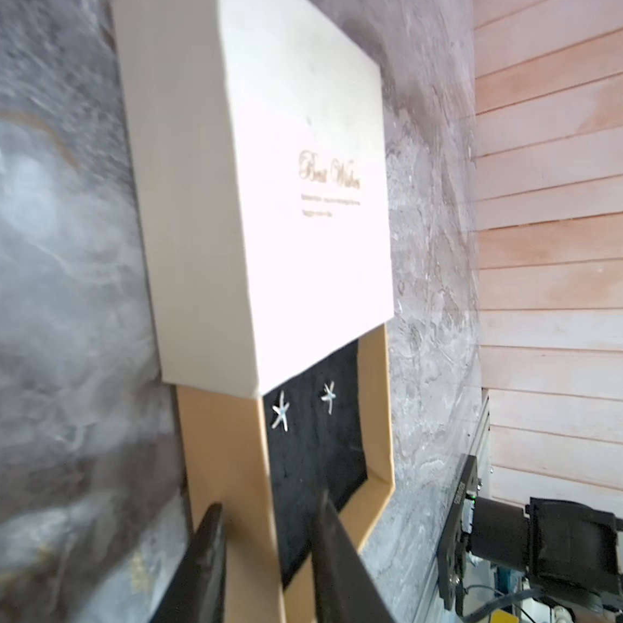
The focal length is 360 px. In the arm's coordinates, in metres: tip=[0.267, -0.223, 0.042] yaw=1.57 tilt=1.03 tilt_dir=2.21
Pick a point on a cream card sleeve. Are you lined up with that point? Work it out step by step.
Cream card sleeve: pixel (311, 145)
Spot straight below the gripper: (198, 488)
Gap right in the picture ≈ 0.002 m
Gap up in the picture ≈ 0.090 m
Picture right, in the arm's axes = (cos(yaw), sin(yaw)) = (cos(1.57), sin(1.57)) = (0.001, 1.000)
Picture up, in the arm's axes = (-sin(yaw), cos(yaw)) = (-1.000, 0.001)
Move = gap right × picture right + gap up × picture up = 0.002 × (0.001, 1.000) + 0.090 × (-1.000, 0.001) = (-0.090, 0.002) m
New position = tip + move = (0.267, -0.223) + (-0.090, 0.002) = (0.177, -0.221) m
Distance to move = √((-0.090)² + 0.002²) = 0.090 m
Lined up (within 0.02 m)? 0.090 ≥ 0.02, so no
